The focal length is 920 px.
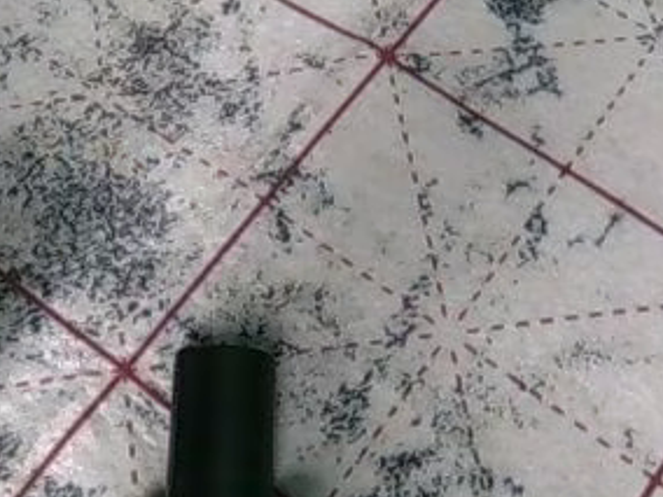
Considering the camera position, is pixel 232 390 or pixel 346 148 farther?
pixel 346 148

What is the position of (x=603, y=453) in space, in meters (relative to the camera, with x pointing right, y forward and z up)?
(0.055, 0.199, -0.042)

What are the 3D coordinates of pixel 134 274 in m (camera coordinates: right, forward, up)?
(-0.044, 0.201, -0.006)

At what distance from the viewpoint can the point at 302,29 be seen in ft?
0.77

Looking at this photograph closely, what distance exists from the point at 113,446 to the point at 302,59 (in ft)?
0.34

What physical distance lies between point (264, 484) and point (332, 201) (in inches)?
2.90

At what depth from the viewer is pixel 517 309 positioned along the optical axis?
8.24 inches

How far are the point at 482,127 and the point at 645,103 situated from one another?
0.04 metres

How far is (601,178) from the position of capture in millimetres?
226

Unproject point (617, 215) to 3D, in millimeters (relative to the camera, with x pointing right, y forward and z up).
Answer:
(64, 222, 8)

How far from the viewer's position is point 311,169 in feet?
0.71

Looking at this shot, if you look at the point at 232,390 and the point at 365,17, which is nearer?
the point at 232,390

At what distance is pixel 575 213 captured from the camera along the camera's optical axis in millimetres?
221

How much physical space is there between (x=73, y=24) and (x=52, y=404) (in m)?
0.10

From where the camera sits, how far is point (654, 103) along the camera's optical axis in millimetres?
236

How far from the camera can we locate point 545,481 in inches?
7.70

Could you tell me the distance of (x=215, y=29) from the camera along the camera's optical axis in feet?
0.76

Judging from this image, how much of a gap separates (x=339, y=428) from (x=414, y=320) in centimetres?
2.9

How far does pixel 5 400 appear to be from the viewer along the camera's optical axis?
18.6 cm

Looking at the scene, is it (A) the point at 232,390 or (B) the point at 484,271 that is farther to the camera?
(B) the point at 484,271

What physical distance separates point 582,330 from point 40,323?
0.12 m
